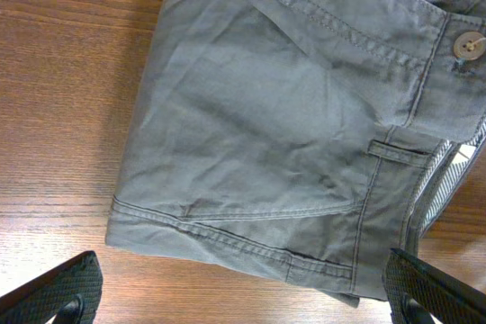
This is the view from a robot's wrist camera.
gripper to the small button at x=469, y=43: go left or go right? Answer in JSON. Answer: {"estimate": "right"}
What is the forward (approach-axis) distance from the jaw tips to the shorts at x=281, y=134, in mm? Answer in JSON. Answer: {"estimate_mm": 139}
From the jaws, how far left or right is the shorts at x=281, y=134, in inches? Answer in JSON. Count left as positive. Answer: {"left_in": -1.1}
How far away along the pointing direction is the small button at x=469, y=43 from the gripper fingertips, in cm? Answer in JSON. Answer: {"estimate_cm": 10.6}
